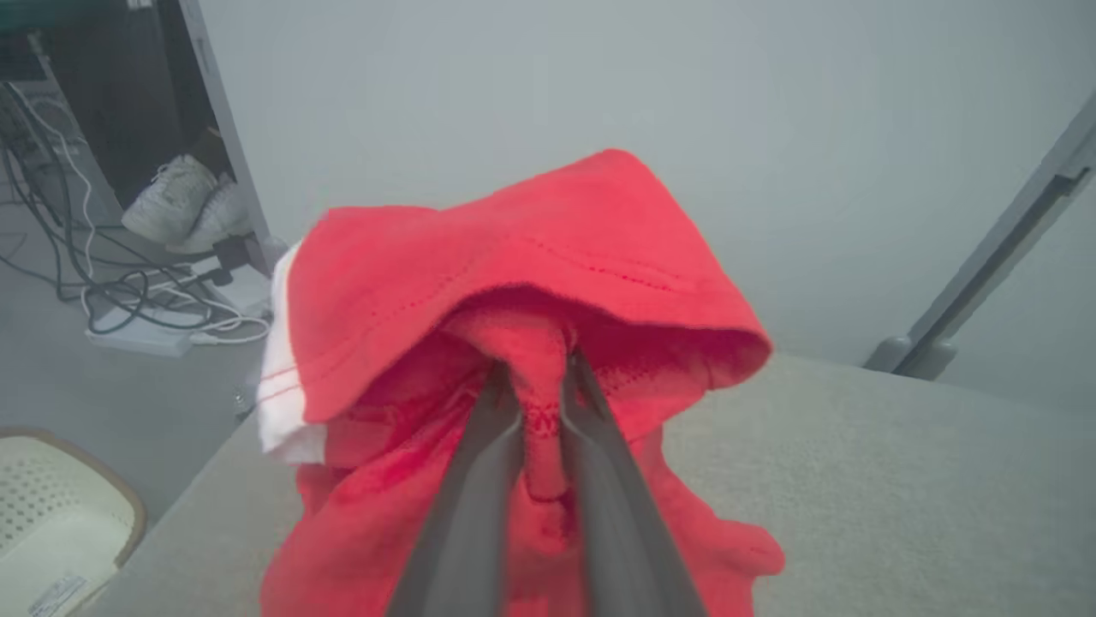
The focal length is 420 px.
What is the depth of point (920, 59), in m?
0.389
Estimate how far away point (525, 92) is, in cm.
46.1
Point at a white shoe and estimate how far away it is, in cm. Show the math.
Pixel: (161, 215)
Edge pixels: (145, 237), (202, 164)
Size in the image = sqrt((202 - 145)^2 + (237 - 164)^2) = 93 px
Real size: about 20.5 cm
Depth = focal length * real size / size in the image = 420 * 20.5 / 93 = 92.6 cm
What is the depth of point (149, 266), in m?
0.930
